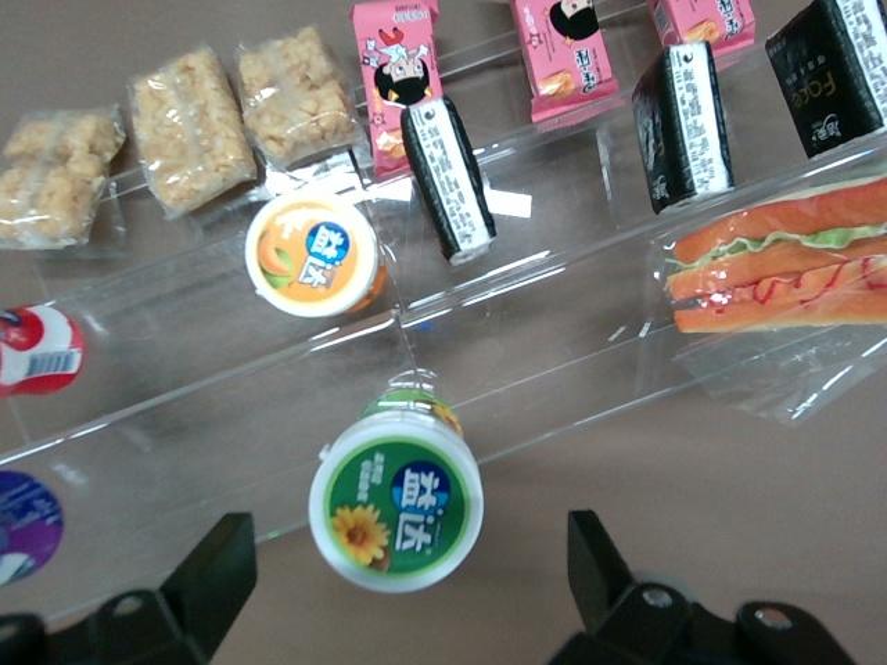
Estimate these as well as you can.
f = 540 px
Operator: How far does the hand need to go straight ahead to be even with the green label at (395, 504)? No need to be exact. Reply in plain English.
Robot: Only counting the approach direction, the green label at (395, 504) is forward of the fingertip plane by 1 cm.
